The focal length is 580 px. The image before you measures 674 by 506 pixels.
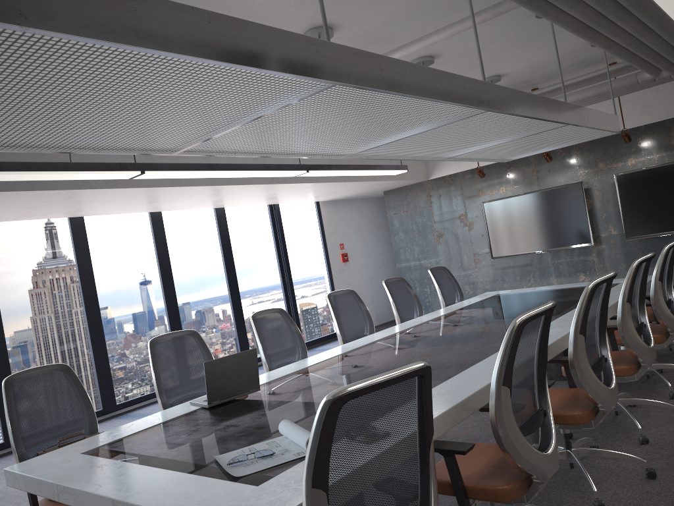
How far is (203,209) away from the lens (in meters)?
8.92

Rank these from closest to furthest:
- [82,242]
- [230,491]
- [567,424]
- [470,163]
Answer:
[230,491], [567,424], [82,242], [470,163]

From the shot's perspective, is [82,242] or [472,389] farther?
[82,242]

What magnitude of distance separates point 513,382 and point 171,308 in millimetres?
6538

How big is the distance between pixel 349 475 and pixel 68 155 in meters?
4.74

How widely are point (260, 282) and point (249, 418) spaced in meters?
6.57

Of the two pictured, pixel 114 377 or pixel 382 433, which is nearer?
pixel 382 433

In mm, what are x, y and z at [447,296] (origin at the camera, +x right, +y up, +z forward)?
(1317, -520, 6931)

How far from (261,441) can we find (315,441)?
1.11m

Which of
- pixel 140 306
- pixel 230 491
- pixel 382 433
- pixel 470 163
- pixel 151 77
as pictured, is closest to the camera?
pixel 382 433

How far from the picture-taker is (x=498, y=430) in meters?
2.34

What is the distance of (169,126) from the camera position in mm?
3007

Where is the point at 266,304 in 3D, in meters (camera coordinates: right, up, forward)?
(-1.17, -0.85, 9.63)

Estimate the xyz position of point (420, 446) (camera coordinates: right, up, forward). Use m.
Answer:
(0.27, -0.62, 1.87)

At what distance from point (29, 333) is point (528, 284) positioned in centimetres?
712

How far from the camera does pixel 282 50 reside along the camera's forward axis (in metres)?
2.44

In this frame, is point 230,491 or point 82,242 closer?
point 230,491

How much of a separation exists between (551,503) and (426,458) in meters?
1.69

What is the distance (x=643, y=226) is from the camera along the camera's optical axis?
806cm

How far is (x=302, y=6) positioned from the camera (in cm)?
427

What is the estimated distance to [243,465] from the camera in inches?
92.0

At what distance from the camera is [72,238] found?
7.33m

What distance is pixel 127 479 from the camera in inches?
95.2
